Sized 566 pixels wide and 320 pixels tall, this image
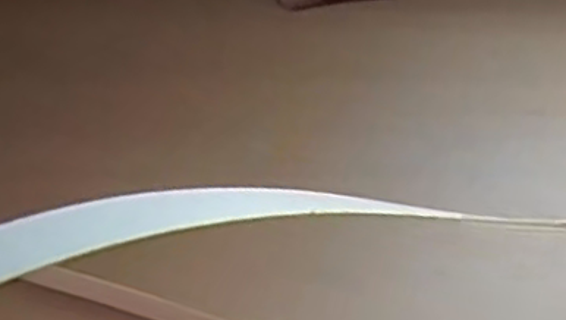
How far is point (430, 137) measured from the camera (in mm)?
834

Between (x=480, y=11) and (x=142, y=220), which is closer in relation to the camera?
(x=142, y=220)

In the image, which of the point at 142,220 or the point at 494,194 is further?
the point at 494,194

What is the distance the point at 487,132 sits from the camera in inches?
32.31

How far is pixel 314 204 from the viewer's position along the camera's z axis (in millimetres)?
356

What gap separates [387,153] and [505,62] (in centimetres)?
14.0

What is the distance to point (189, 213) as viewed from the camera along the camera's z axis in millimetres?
335

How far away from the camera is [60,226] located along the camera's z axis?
1.030 ft

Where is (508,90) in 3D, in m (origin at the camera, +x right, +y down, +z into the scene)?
(0.210, -0.065, 0.823)

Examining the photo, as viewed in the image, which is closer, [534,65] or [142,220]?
[142,220]

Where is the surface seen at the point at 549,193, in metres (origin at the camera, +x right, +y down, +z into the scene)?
(0.239, 0.030, 0.786)

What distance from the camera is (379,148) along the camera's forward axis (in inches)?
33.17

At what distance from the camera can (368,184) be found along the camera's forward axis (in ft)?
2.76

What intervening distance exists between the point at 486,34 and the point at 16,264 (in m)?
0.62

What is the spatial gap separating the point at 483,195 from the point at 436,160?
2.16 inches

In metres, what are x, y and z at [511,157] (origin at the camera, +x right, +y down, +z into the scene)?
(0.210, -0.002, 0.808)

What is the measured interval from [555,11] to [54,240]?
67.0 cm

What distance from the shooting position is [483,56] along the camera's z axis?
83.2 cm

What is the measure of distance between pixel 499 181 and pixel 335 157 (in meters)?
0.16

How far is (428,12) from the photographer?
84.3 cm

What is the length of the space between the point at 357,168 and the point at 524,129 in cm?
16.0
